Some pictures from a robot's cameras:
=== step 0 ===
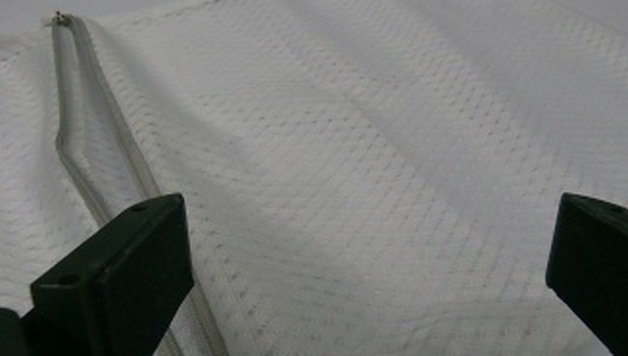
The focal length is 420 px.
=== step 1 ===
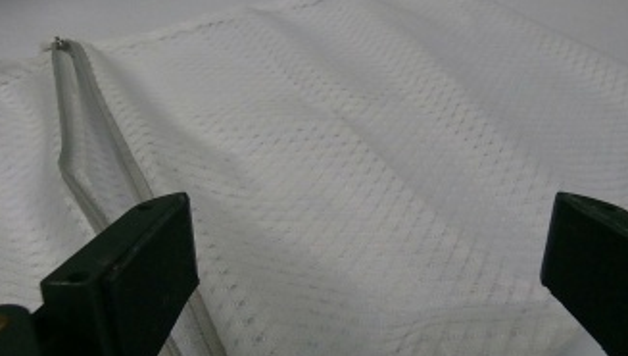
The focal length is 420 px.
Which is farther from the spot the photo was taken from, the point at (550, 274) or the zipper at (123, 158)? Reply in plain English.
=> It would be the zipper at (123, 158).
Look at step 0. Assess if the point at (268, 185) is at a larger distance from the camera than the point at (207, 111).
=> no
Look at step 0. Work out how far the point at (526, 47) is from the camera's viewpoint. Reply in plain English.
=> Somewhere near 250mm.
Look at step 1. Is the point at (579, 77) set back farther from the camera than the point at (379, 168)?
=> yes
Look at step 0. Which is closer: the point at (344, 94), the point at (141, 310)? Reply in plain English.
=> The point at (141, 310) is nearer the lens.
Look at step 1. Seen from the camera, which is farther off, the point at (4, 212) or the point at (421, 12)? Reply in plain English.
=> The more distant is the point at (421, 12).
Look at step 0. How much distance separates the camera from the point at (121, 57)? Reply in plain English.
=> Around 236mm.
